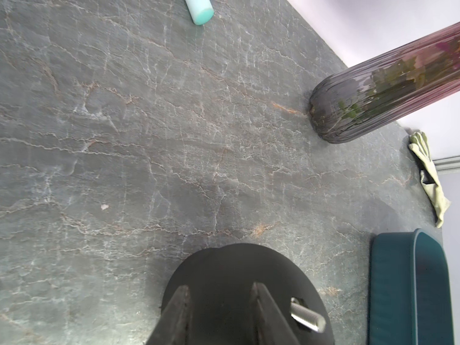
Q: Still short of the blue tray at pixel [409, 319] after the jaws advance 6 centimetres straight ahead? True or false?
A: true
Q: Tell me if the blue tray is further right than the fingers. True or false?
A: true
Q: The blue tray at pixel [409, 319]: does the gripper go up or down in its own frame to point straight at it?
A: down
